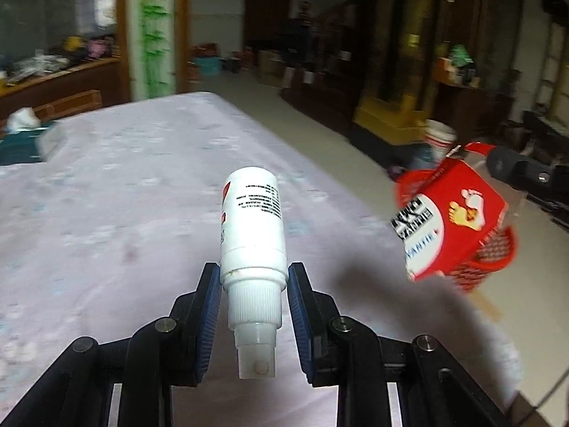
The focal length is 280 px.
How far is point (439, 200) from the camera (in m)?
0.141
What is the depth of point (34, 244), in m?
0.269
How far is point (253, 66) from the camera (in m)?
4.227
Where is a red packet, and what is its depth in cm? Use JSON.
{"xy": [457, 210], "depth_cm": 13.0}
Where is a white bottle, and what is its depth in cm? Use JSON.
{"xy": [252, 227], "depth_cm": 11.9}
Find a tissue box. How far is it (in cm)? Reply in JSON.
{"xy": [34, 145], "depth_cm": 40.5}
